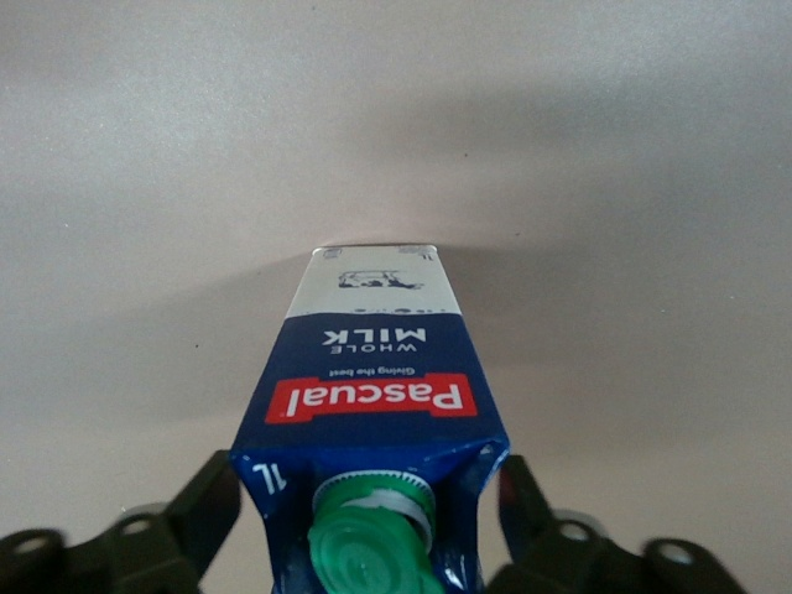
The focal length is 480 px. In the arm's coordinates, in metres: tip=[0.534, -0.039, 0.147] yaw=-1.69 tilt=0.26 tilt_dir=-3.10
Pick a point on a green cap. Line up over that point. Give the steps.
Green cap: at (369, 550)
Where the gripper would land: (372, 318)
Error right in the image ≈ 0.002 m
Error up in the image ≈ 0.023 m (as if seen from straight overhead; perspective puts the point's pixel below the landing spot)
Image right, in the arm's axes = (cos(yaw), sin(yaw)) = (cos(-1.69), sin(-1.69)) = (-0.119, -0.993)
Image up, in the arm's axes = (-sin(yaw), cos(yaw)) = (0.993, -0.119)
Move = error right × image right + error up × image up = 0.002 × (-0.119, -0.993) + 0.023 × (0.993, -0.119) = (0.023, -0.005) m
New position = tip + move = (0.534, -0.039) + (0.023, -0.005) = (0.557, -0.044) m
Distance to move = √(0.023² + (-0.005)²) = 0.024 m
Lined up to begin with (within 0.02 m)? 0.024 ≥ 0.02, so no
